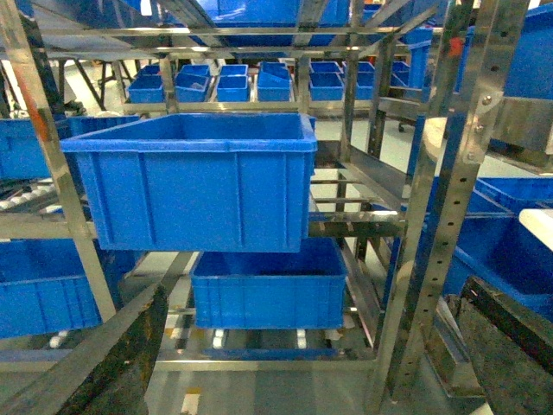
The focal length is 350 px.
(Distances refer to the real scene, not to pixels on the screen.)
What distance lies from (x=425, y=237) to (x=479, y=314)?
73.5cm

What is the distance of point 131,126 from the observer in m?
0.656

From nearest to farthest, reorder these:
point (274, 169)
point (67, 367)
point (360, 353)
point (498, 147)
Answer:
point (67, 367) < point (274, 169) < point (498, 147) < point (360, 353)

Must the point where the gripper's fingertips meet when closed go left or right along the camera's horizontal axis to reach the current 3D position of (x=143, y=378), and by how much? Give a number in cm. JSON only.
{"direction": "left", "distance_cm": 4.4}

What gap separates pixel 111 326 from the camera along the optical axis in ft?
0.256

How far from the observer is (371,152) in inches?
51.69

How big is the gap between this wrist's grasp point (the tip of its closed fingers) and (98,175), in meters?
0.473

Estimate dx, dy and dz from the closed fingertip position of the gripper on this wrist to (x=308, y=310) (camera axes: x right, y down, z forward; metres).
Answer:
(0.052, 0.239, 0.859)

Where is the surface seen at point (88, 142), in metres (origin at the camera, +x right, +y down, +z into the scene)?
(-0.261, -0.097, 0.457)

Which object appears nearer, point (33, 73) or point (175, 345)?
point (33, 73)

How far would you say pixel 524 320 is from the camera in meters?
0.078

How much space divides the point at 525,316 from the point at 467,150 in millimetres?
642

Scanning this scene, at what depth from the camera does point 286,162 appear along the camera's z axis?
471mm

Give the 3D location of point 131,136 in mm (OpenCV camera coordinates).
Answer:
(-289, -148, 649)

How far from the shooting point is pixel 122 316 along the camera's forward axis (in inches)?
3.20

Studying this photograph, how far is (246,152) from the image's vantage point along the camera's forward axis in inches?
18.27

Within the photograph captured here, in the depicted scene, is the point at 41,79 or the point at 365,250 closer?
the point at 41,79

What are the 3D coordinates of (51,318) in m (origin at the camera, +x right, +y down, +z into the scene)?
(-0.631, 0.277, 0.929)

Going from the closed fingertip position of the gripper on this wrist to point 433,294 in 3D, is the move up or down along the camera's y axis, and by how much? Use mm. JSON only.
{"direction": "down", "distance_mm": 165}

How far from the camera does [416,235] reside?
0.703 metres

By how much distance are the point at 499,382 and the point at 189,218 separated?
466mm

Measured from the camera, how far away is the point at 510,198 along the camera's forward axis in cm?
131.6

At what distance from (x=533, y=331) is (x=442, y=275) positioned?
2.597ft

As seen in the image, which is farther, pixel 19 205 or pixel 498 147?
pixel 19 205

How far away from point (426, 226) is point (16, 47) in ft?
2.712

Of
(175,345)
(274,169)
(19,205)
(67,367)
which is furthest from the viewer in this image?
(175,345)

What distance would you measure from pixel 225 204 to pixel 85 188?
20.1 centimetres
